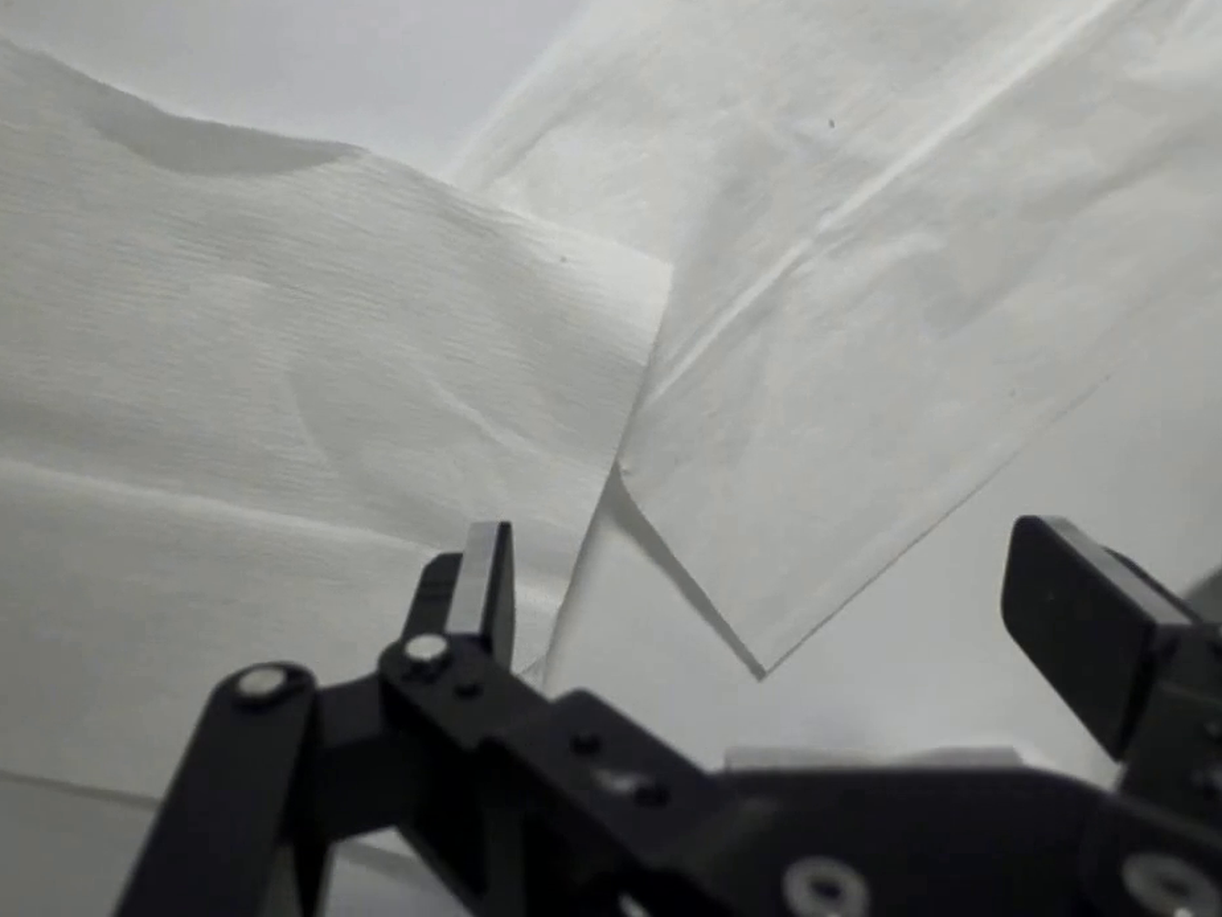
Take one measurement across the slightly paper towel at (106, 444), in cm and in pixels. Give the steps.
Physical size ~ 15.4 cm
Edge pixels: (3, 768), (209, 124)
Apparent size = sqrt((209 - 3)**2 + (768 - 124)**2) = 676 px
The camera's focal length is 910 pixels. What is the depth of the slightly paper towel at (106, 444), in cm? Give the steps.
Distance = focal length * physical size / apparent size = 910 * 15.4 / 676 = 20.7 cm
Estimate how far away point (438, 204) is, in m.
0.196
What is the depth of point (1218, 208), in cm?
23.6
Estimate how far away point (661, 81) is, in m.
0.198
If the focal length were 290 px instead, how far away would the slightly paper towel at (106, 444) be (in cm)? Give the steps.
Distance = focal length * physical size / apparent size = 290 * 15.4 / 676 = 6.6 cm
